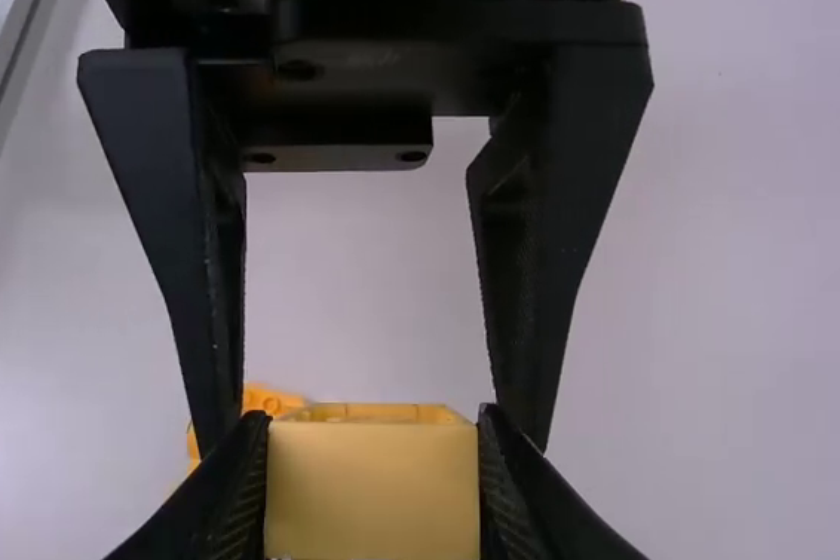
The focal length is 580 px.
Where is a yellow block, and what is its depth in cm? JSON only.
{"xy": [370, 483], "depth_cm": 8.5}
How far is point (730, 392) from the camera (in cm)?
30.1
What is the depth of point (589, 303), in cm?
33.3
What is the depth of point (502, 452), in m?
0.075
